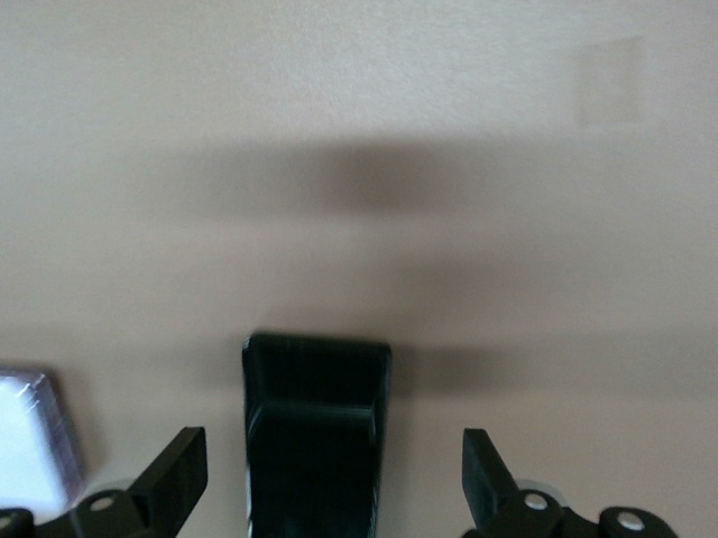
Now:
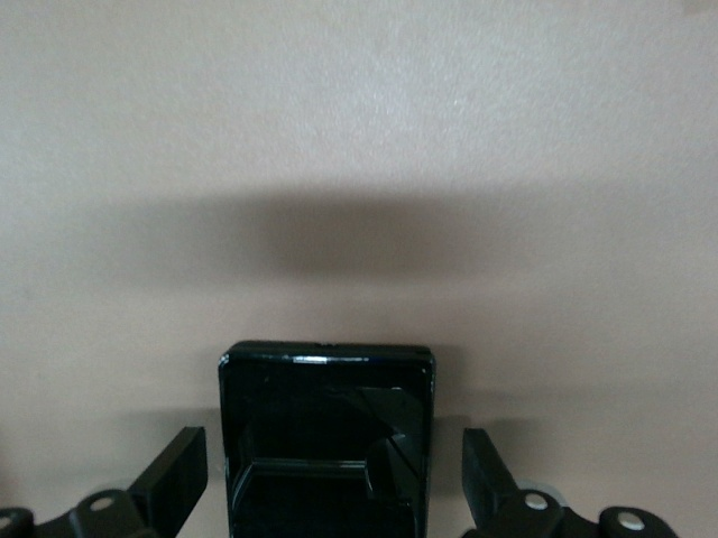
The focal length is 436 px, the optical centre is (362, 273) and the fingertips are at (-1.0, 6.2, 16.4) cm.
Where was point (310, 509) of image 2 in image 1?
[300, 441]
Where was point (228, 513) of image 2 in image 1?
[245, 438]
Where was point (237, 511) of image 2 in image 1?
[251, 439]
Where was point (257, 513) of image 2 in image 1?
[265, 445]
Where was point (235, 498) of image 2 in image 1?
[250, 427]
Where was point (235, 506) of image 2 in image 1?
[250, 434]
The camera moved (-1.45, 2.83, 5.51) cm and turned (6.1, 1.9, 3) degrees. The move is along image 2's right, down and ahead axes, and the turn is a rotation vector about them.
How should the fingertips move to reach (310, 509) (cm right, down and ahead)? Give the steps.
In image 1: (300, 441)
Lens distortion: small, but the point shifts too little to triangulate reliably
Estimated depth ~ 14.4 cm
Right of the camera = (x - centre x) * depth / focal length = (310 - 362) * 14.4 / 436 = -1.7 cm
Down from the camera = (y - centre y) * depth / focal length = (509 - 273) * 14.4 / 436 = 7.8 cm
From the fingertips = (right, down, depth) - fingertips = (-1.7, 7.8, 14.4) - (-1.0, 6.2, 16.4) = (-0.7, 1.6, -2.0) cm
Would closing now pinch that exact spot? maybe
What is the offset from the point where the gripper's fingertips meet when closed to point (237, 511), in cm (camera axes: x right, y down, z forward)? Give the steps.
In image 1: (251, 439)
Lens distortion: small
With the camera's turn undone = (251, 439) rotated by (-6.1, -1.9, -3) degrees = (240, 503)
Disparity in y = 503 - 511 = -8 px, too small to triangulate
Estimated depth ~ 14.6 cm
Right of the camera = (x - centre x) * depth / focal length = (237 - 362) * 14.6 / 436 = -4.2 cm
Down from the camera = (y - centre y) * depth / focal length = (511 - 273) * 14.6 / 436 = 8.0 cm
From the fingertips = (right, down, depth) - fingertips = (-4.2, 8.0, 14.6) - (-1.0, 6.2, 16.4) = (-3.2, 1.8, -1.8) cm
Would closing now pinch that exact spot? maybe
